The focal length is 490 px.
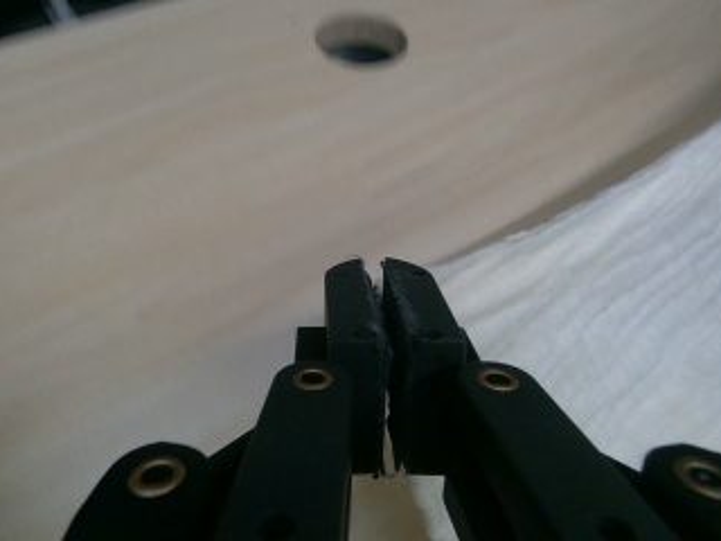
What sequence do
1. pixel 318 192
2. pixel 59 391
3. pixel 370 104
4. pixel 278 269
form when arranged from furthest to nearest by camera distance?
pixel 370 104 → pixel 318 192 → pixel 278 269 → pixel 59 391

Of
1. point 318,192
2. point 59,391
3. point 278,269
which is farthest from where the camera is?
point 318,192

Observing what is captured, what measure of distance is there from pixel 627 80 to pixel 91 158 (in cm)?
26.7

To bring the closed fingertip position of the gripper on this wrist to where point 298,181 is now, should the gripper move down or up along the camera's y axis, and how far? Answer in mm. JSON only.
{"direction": "up", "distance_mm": 43}

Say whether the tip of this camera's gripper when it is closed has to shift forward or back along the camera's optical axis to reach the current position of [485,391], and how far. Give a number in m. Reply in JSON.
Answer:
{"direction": "back", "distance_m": 0.041}

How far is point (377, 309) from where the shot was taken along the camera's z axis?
3.60 inches

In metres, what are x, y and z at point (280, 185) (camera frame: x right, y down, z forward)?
(-0.033, -0.035, 0.199)

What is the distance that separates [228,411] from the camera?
0.490 feet

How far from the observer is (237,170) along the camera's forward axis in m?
0.201

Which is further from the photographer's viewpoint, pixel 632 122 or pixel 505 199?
pixel 632 122

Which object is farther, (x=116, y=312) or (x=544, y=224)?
(x=544, y=224)

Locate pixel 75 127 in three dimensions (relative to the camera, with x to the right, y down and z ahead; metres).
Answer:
(-0.125, -0.063, 0.205)

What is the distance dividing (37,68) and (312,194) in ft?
0.495

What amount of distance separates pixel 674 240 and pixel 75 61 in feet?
0.923

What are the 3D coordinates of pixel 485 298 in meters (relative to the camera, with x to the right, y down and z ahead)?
(0.045, 0.010, 0.181)

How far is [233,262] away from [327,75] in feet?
0.383

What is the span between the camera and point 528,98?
0.811 feet

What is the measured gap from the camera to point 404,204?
0.659 feet

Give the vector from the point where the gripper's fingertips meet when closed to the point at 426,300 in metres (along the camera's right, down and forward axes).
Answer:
(0.009, -0.001, -0.022)

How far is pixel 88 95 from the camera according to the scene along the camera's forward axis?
21.5 cm

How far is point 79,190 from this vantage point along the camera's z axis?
0.615 ft

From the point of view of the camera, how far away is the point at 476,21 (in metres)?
0.280

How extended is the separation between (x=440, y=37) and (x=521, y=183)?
10.8 cm

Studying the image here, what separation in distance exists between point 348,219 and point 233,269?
0.049 metres

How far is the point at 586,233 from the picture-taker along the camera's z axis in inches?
8.00

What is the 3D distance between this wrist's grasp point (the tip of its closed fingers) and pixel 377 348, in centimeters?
3.3

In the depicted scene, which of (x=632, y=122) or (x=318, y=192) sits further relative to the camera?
(x=632, y=122)
